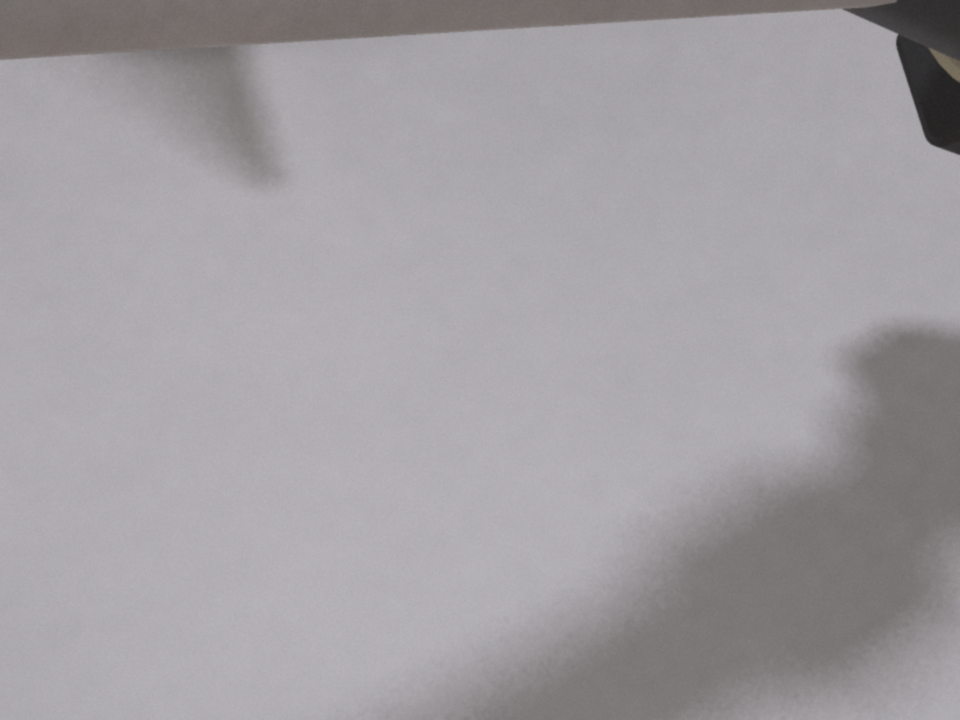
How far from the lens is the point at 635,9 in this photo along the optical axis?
313 mm

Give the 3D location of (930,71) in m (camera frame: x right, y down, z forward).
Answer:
(0.135, -0.086, 0.505)

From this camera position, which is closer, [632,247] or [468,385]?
[468,385]

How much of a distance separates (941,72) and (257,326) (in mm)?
259

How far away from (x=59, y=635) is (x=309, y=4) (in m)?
0.29

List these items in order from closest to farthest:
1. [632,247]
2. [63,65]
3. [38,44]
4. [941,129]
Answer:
[38,44] < [941,129] < [632,247] < [63,65]

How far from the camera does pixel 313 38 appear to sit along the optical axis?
275 millimetres

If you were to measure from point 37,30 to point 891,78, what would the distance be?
2.016 feet

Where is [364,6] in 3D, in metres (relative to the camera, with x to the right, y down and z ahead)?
(-0.018, -0.056, 0.267)

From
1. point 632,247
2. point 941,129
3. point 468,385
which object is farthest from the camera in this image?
point 632,247

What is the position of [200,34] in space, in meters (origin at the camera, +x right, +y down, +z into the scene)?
(-0.042, -0.049, 0.254)

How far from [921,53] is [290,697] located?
0.872 feet

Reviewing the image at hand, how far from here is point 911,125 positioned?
29.61 inches

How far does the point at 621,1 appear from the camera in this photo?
306 mm

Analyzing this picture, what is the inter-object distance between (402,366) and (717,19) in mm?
320

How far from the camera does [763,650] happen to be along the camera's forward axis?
49.8 centimetres

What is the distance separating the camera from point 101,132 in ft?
2.40

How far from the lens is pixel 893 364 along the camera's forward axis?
0.61 metres

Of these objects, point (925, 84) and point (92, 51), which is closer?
point (92, 51)

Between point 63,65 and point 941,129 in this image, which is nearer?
point 941,129

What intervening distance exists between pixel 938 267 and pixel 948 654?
209 millimetres

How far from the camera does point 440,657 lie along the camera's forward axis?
493mm

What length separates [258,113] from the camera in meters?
0.75
